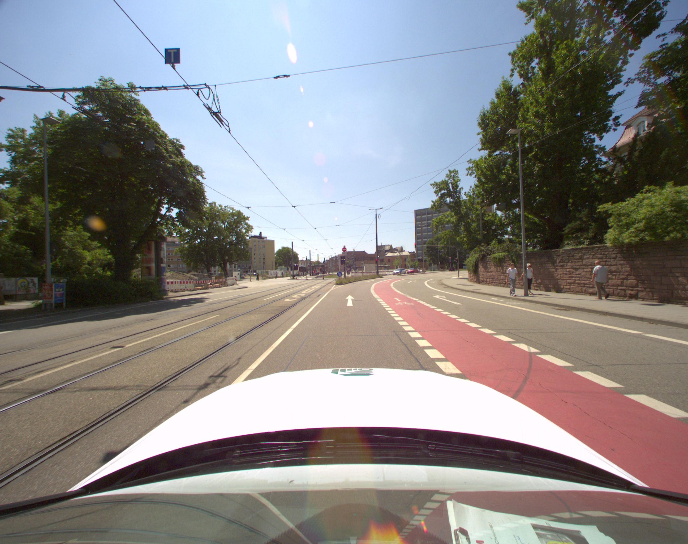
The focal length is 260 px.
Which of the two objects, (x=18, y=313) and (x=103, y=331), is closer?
(x=103, y=331)

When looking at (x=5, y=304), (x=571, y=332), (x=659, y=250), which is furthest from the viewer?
(x=5, y=304)

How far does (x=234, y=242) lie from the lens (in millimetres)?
73560

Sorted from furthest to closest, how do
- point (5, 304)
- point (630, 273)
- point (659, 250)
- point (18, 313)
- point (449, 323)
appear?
point (5, 304)
point (18, 313)
point (630, 273)
point (659, 250)
point (449, 323)

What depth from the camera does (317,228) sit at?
24736mm

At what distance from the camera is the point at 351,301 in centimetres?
1310

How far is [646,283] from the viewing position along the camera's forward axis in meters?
9.91

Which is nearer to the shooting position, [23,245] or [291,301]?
[291,301]

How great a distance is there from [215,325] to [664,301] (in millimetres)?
15692

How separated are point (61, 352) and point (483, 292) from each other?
18177mm

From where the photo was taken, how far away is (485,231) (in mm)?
36246

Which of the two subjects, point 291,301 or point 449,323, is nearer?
point 449,323

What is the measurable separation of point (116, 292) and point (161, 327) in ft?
32.3

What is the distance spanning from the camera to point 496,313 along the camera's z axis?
904cm

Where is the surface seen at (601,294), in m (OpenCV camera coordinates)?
(10.79, 1.03, 11.00)

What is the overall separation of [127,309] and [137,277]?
5.09 meters

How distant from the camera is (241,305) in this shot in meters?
12.7

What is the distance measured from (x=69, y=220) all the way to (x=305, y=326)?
1617 cm

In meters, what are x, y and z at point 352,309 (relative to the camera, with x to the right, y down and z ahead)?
(0.13, 1.57, 10.55)

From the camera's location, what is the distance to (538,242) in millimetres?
18021

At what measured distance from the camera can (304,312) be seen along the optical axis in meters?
10.1

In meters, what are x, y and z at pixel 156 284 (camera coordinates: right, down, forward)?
(-13.48, 0.99, 18.05)

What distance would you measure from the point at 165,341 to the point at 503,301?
1337 cm
